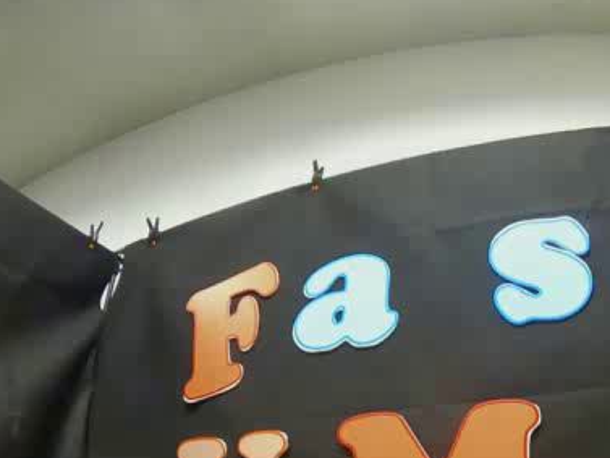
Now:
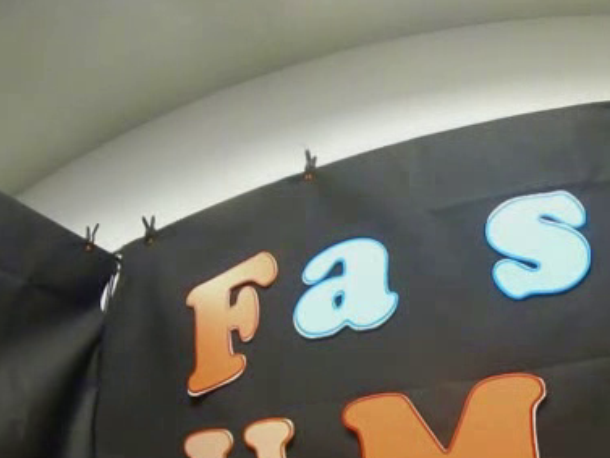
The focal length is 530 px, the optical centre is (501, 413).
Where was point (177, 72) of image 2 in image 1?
[190, 71]
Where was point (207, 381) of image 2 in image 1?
[204, 388]
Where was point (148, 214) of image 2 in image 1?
[152, 216]
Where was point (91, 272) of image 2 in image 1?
[92, 271]
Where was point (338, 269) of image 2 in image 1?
[340, 284]
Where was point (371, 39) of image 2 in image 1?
[385, 49]
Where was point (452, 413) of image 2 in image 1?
[446, 435]
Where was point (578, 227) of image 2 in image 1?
[581, 254]
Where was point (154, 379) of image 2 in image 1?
[150, 383]
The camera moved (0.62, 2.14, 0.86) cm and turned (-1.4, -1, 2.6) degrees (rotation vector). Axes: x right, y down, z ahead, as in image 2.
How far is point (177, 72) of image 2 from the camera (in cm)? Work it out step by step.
In image 1: (190, 71)
Lens distortion: too large to triangulate
Estimated depth ≈ 120.1 cm
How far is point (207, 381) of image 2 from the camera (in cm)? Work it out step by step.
In image 1: (204, 388)
Lens distortion: too large to triangulate
Estimated depth ≈ 93.4 cm
